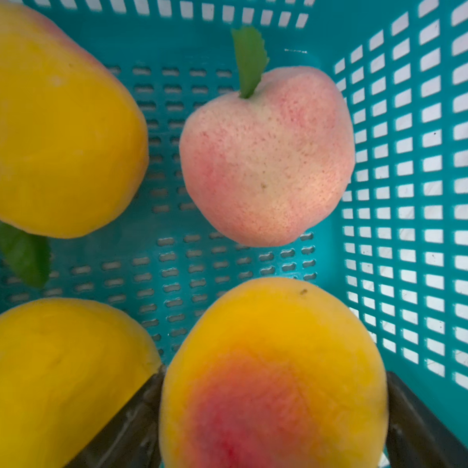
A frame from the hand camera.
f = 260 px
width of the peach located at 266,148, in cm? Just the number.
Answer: 6.8
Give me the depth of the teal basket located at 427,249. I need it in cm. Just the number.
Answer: 12.7
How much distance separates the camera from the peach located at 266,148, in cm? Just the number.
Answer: 8.9
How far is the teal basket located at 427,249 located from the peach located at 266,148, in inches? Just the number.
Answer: 3.7
